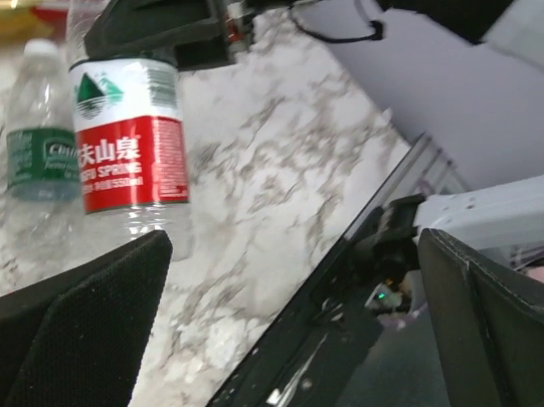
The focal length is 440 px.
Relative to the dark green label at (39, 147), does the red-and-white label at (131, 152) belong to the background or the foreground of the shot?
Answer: The foreground.
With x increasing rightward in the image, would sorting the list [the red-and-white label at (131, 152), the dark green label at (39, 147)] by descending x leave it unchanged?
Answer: Yes.
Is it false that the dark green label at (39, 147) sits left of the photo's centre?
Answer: No.
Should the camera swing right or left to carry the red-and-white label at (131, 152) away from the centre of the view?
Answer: Right.
